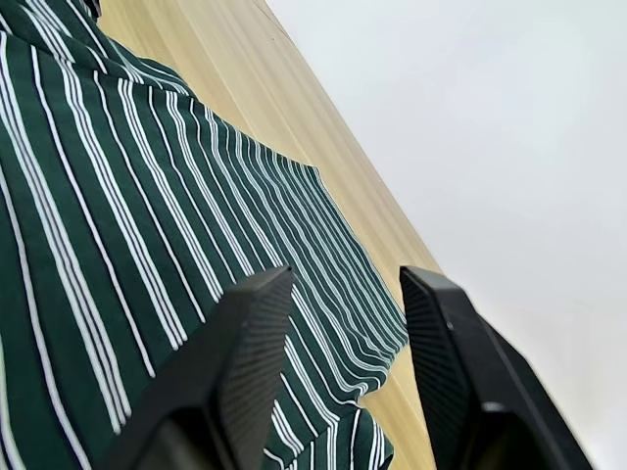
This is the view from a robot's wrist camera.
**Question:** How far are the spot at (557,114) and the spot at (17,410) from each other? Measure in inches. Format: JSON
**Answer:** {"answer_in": 31.1}

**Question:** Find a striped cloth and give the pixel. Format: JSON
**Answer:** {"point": [117, 214]}

